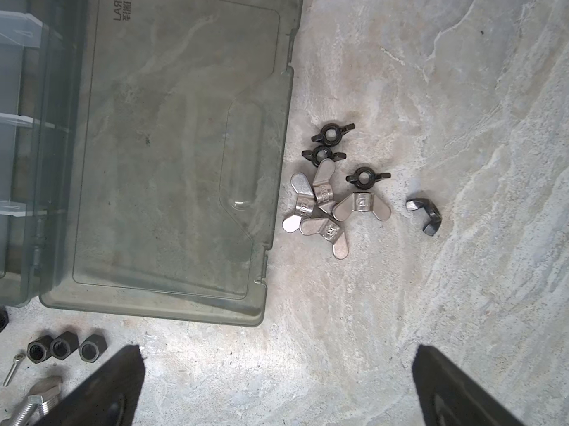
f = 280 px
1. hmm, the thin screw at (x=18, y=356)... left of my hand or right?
Left.
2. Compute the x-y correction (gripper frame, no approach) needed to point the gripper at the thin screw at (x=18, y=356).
26.3 cm left, then 17.4 cm down.
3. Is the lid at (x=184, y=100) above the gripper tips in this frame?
Yes.
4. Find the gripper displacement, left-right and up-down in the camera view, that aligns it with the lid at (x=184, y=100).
8.7 cm left, then 4.7 cm up.
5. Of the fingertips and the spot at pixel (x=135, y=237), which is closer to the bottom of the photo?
The fingertips.
